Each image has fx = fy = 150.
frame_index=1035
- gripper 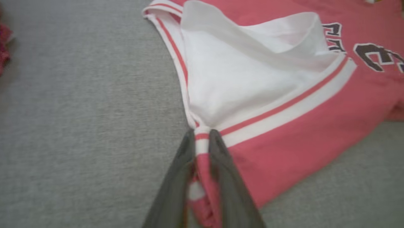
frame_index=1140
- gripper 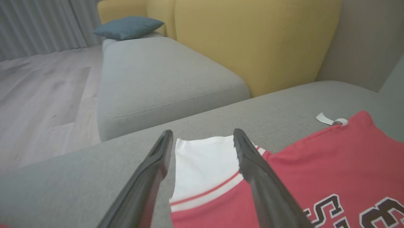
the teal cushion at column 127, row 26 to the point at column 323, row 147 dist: 156.3 cm.
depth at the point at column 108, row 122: 44.6 cm.
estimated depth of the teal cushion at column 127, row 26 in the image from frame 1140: 127.7 cm.
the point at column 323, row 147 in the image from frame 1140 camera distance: 25.7 cm.
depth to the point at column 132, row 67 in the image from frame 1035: 11.3 cm.
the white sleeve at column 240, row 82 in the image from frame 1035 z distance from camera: 11.1 cm.
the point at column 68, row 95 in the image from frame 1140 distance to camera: 126.7 cm.
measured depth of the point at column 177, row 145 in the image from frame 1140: 28.2 cm.
